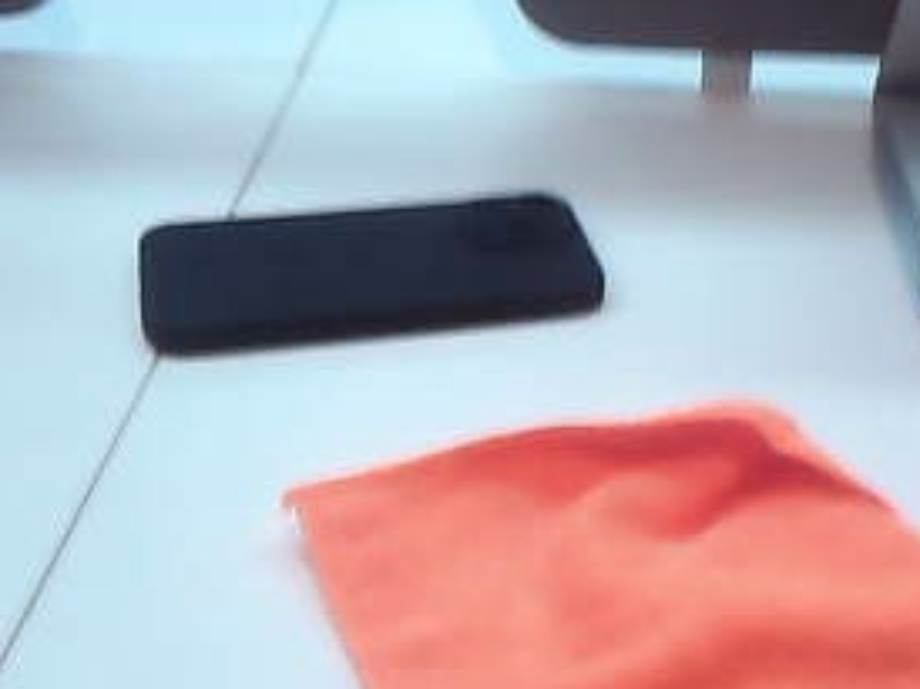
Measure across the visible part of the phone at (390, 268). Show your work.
True size ≈ 15.9 cm
Edge pixels: (143, 292), (587, 250)
Apparent size = √((587 − 143)² + (292 − 250)²) = 446 px
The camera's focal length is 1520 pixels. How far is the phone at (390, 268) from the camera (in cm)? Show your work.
Distance = focal length × true size ÷ apparent size = 1520 × 15.9 ÷ 446 = 54.2 cm
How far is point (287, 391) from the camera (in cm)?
50.1
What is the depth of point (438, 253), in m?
0.562
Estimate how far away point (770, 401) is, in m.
0.508
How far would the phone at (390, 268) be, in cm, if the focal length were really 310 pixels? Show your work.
Distance = focal length × true size ÷ apparent size = 310 × 15.9 ÷ 446 = 11.1 cm
